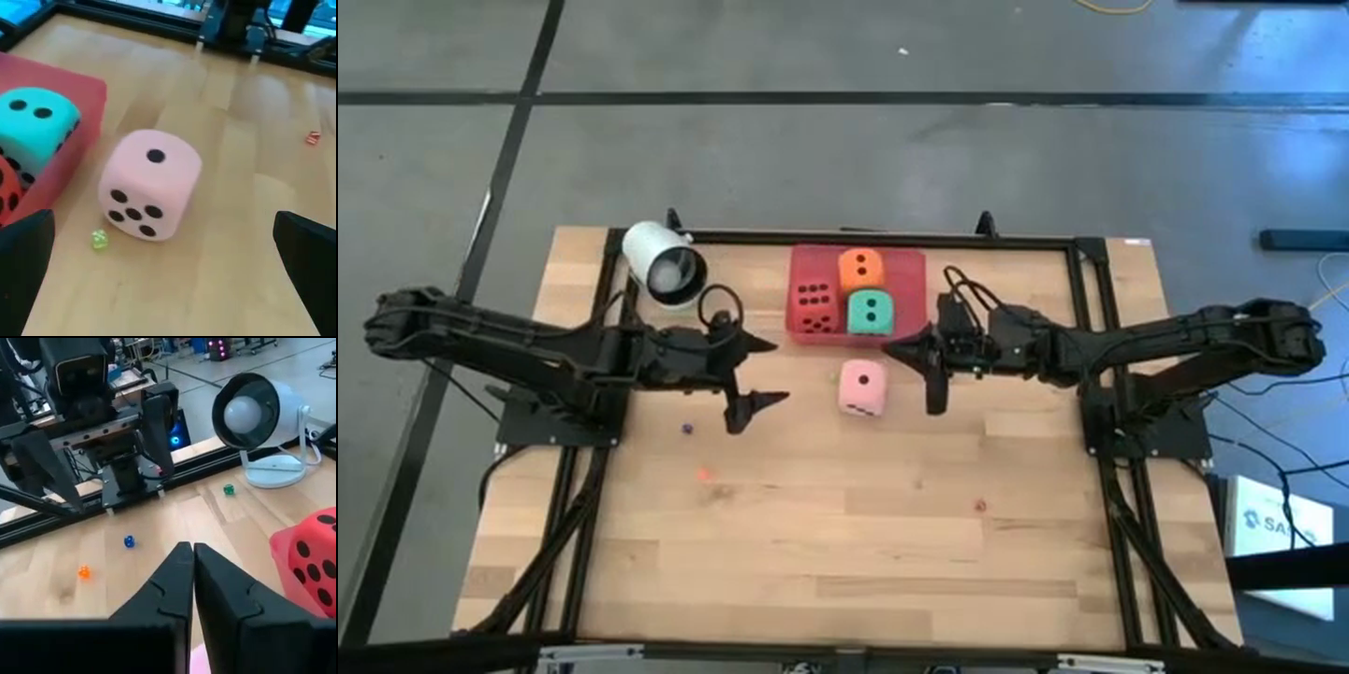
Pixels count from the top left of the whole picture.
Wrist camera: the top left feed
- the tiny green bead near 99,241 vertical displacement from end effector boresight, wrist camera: Down 11 cm.
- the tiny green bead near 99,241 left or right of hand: Left.
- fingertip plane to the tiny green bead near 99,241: 15 cm.
